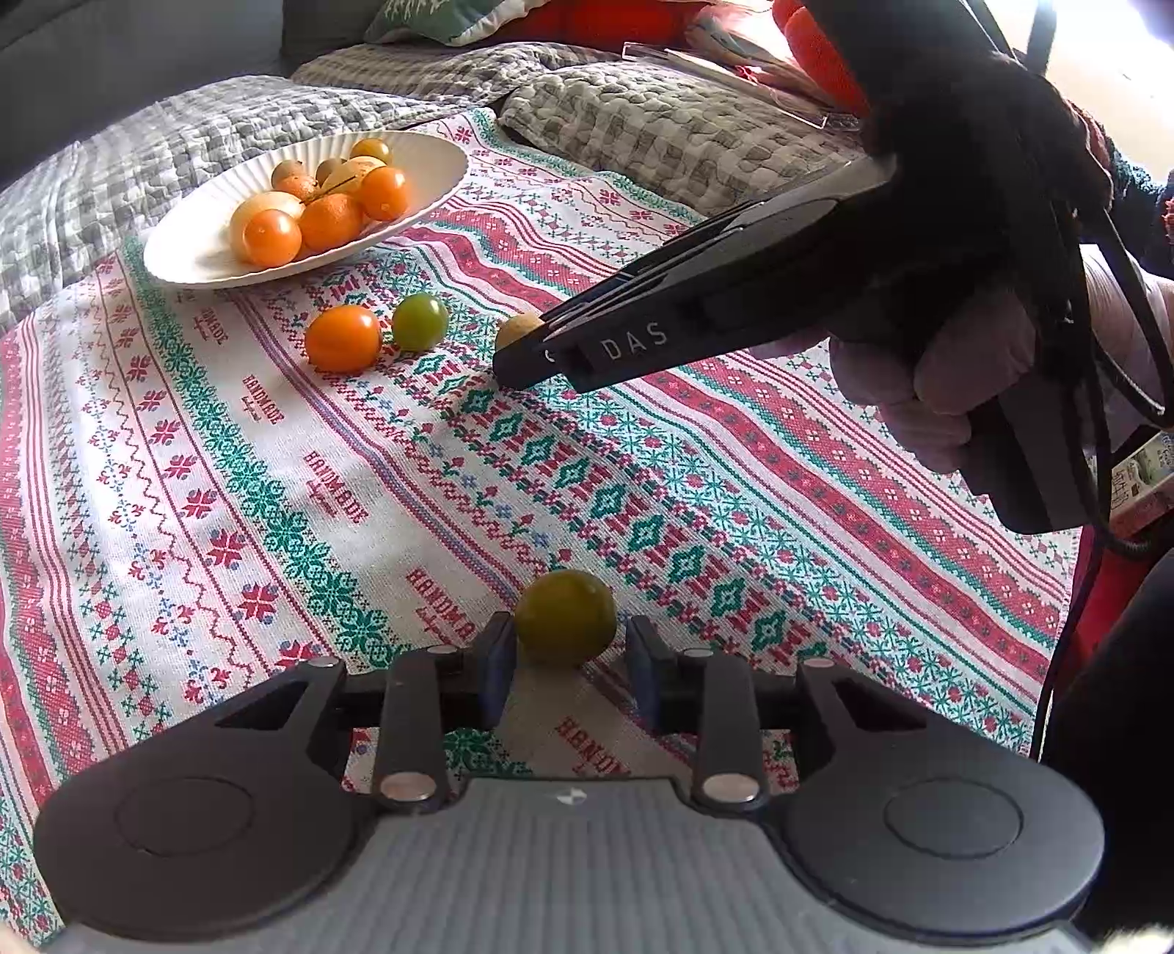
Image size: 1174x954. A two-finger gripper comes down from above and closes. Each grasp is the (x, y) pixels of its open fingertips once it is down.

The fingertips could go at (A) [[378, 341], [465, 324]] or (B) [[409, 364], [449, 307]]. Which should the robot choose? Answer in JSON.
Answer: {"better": "B", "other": "blocked"}

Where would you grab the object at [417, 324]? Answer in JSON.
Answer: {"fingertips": [[413, 373], [453, 299]]}

